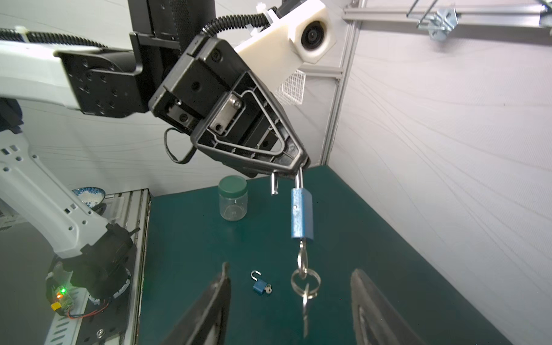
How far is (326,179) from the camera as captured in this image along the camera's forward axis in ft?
2.909

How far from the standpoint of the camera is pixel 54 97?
0.221 metres

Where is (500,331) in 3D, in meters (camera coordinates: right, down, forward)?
(0.517, 0.345, 0.446)

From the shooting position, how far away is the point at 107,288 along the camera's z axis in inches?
17.21

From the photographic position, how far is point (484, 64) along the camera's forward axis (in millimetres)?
406

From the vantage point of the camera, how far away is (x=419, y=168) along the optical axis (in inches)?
22.66

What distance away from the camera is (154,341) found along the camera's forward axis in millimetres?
411

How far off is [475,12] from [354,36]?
1.262 feet

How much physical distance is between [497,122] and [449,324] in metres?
0.439

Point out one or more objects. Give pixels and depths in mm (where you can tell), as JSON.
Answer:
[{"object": "key", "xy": [302, 257]}, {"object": "lidded clear jar", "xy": [232, 198]}, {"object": "small blue padlock", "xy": [301, 214], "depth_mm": 105}, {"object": "ring", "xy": [305, 281]}]

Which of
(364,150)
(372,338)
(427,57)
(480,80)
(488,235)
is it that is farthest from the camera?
(364,150)

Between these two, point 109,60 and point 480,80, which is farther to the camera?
point 480,80

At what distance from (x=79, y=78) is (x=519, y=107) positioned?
694mm

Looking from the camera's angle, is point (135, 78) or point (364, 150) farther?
point (364, 150)

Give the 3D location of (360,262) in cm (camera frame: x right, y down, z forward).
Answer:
(23.9, 23.4, 56.9)

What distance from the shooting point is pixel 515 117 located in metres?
0.376

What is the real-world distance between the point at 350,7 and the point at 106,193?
0.986 metres

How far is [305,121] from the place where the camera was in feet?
2.763
